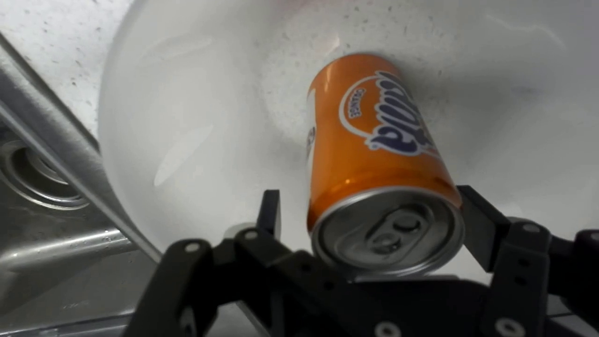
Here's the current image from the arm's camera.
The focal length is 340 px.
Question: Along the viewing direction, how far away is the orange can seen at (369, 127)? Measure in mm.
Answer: 130 millimeters

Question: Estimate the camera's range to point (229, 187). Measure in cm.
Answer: 20.7 centimeters

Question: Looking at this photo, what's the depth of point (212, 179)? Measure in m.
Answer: 0.196 meters

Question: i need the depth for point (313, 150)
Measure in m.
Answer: 0.146 meters

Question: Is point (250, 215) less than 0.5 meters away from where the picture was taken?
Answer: Yes

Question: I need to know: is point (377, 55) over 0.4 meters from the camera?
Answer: No

